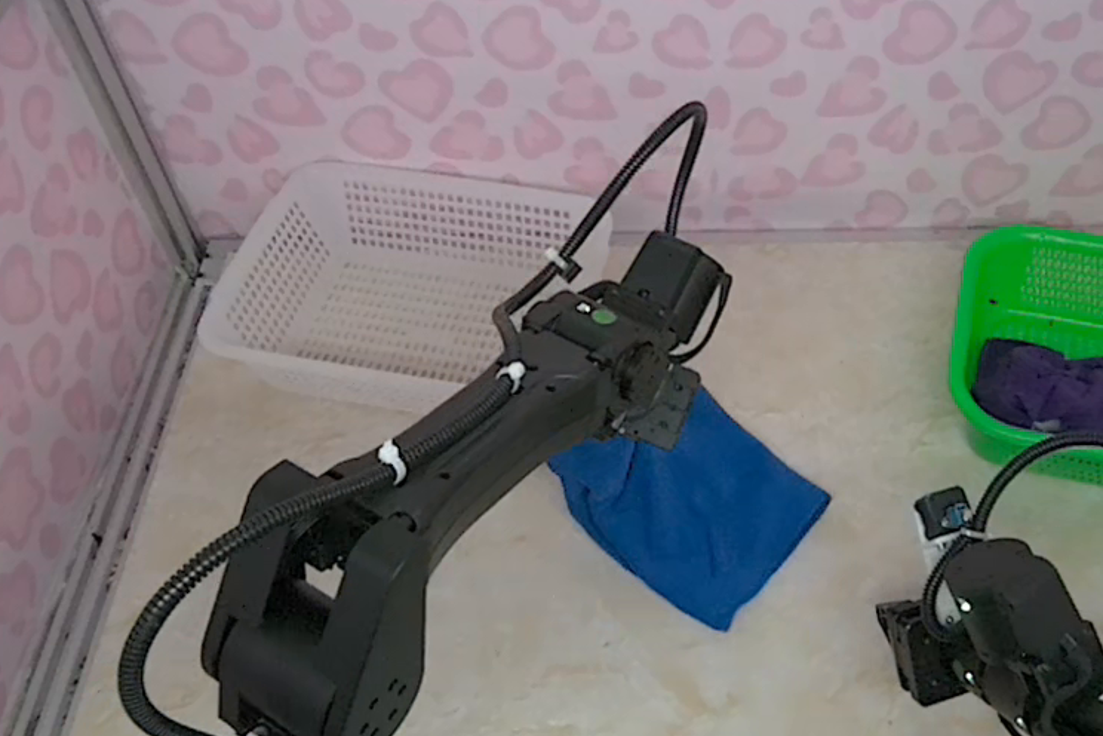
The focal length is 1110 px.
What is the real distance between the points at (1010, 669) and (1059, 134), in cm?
66.8
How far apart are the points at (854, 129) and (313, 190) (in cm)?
57.0
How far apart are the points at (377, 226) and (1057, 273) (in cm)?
71.0
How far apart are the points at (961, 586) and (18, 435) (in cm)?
80.6
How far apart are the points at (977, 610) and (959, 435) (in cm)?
39.5
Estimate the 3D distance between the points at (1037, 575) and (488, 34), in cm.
71.1
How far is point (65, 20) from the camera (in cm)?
101.4
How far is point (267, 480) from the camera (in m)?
0.532
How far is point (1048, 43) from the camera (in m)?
1.083
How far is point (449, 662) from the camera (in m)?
0.930
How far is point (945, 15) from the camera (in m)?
1.064
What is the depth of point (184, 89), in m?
1.110
